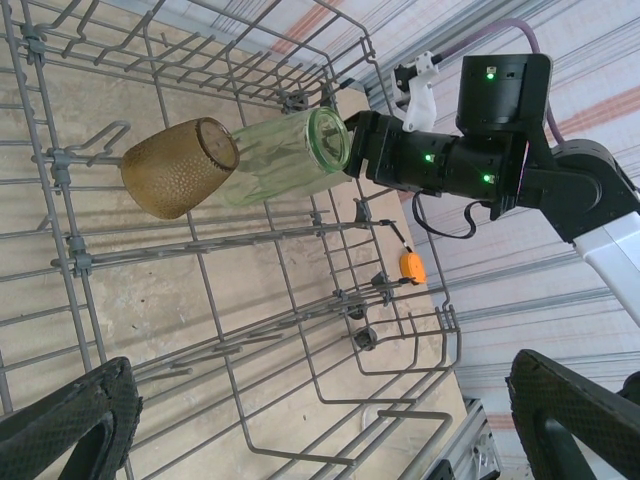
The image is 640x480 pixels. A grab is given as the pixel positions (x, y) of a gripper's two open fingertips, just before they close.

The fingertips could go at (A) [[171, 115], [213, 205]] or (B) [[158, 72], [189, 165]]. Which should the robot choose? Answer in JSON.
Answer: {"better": "A", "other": "finger_hits_object"}

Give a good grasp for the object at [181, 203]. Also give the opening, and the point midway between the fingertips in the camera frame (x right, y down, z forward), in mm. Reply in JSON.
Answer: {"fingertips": [[172, 118], [204, 204]], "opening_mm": 79, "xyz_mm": [-109, -65, 331]}

